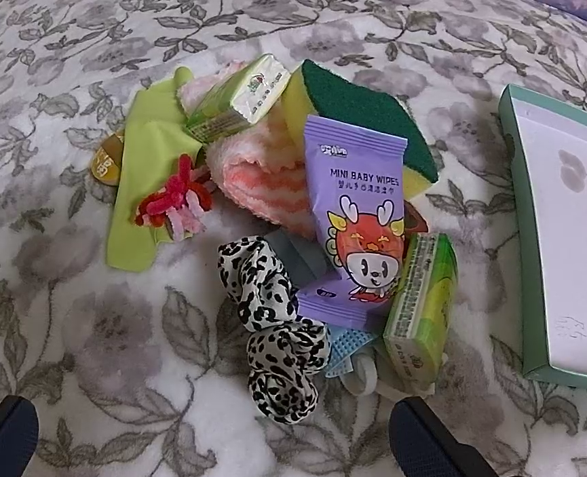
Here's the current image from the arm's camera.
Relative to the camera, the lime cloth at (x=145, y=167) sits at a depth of 26.0 centimeters.
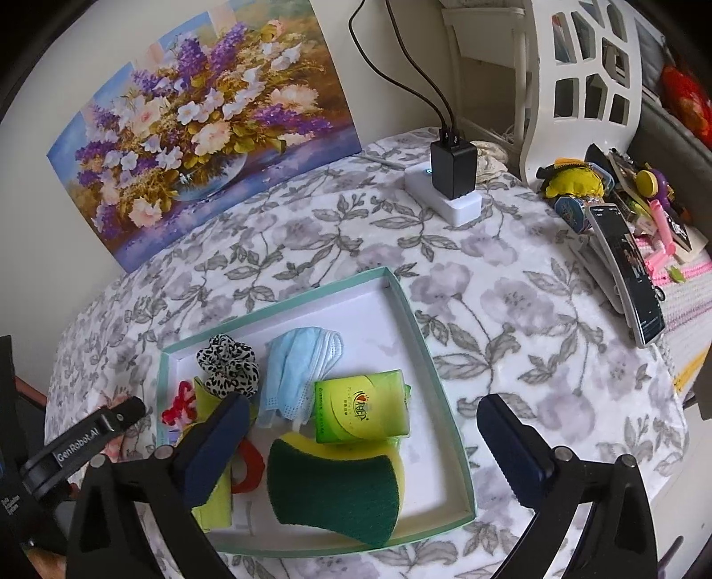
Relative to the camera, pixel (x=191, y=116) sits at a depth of 30.7 centimeters.
